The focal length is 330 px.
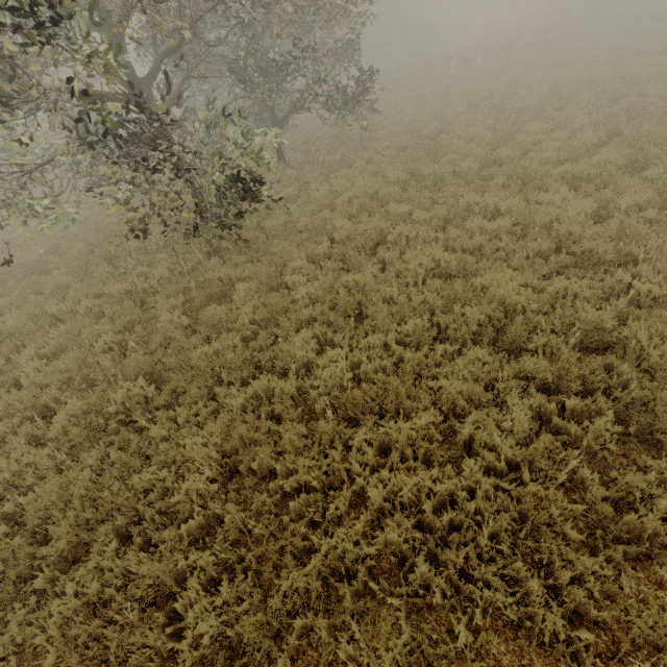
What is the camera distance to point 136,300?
792 cm

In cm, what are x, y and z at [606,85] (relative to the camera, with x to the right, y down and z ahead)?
(1306, -1186, 1598)

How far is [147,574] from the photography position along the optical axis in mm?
3439

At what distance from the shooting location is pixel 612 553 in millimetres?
3004

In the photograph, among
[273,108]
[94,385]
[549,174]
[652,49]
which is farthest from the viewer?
[652,49]

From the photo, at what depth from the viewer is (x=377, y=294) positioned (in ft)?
20.5

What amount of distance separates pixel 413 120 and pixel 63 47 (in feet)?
54.9

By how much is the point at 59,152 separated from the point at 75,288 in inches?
136

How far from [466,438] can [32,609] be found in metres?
4.98

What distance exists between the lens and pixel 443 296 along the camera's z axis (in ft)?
19.4

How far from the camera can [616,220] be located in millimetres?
6418

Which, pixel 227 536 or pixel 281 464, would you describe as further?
pixel 281 464

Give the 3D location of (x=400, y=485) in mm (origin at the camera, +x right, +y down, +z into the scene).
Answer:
(731, 1650, 3629)

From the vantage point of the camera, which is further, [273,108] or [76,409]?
[273,108]

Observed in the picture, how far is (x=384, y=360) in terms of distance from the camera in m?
5.03

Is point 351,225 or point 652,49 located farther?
point 652,49

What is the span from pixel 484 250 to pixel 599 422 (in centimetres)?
415

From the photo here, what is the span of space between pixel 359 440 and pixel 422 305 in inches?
105

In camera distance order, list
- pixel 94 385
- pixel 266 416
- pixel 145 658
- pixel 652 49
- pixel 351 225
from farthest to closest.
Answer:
pixel 652 49 → pixel 351 225 → pixel 94 385 → pixel 266 416 → pixel 145 658

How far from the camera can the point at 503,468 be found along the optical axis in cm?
365

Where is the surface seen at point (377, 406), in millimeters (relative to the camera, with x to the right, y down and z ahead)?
(561, 930, 4223)

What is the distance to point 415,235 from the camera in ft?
25.0

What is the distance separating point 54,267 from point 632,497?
14.6 meters
